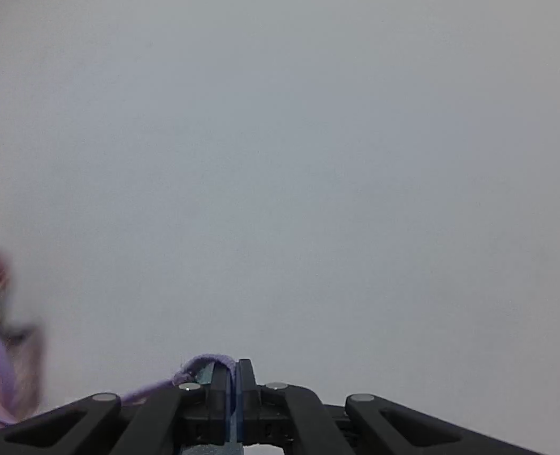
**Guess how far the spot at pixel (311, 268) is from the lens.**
54.0 cm

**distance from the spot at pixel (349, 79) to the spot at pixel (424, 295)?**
32.0 cm

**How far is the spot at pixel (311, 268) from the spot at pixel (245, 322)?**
12.5 cm

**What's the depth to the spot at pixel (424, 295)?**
48.4 cm

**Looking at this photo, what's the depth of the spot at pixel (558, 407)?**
39.2 cm

